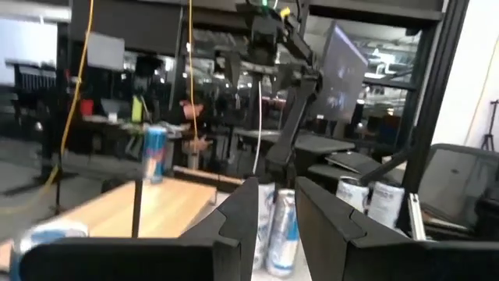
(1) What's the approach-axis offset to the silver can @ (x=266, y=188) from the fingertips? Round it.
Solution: Roughly 25 centimeters
